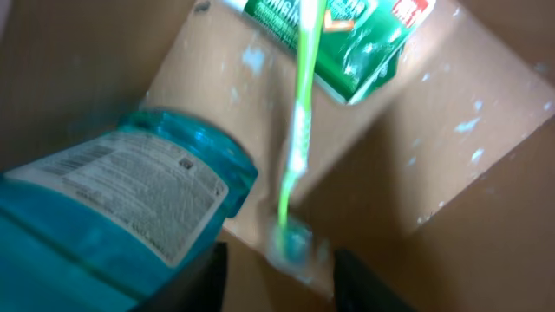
1. To get the toothpaste tube at [368, 25] over to the bottle at [116, 207], would it have to go right or left in the image?
Left
2. The bottle at [116, 207] stays where it is. Does the toothpaste tube at [368, 25] need to move up or down in the image to get there?
Down
